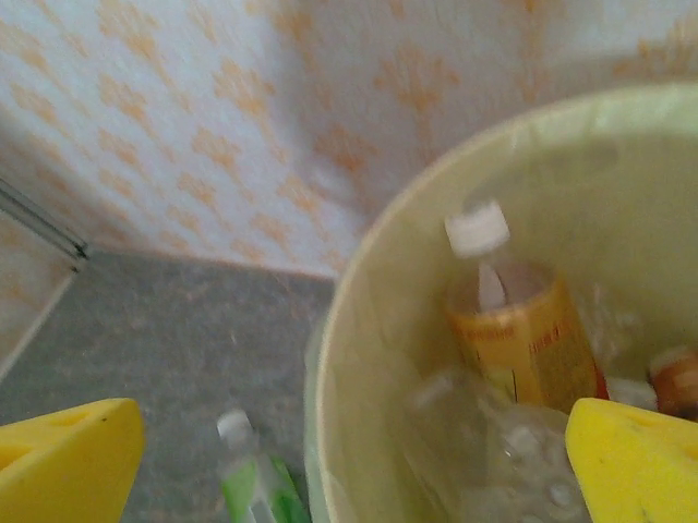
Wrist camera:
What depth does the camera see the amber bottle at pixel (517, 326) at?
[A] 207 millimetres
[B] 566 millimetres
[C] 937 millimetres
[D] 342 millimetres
[A] 207 millimetres
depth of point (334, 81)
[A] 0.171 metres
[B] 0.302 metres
[B] 0.302 metres
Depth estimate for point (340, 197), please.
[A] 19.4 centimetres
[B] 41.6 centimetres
[B] 41.6 centimetres
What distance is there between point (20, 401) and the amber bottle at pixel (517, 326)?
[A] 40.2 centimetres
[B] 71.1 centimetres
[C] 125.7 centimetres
[B] 71.1 centimetres
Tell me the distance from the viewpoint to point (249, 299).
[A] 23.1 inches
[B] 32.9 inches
[A] 23.1 inches
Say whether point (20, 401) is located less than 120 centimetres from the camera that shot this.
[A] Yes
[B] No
[A] Yes
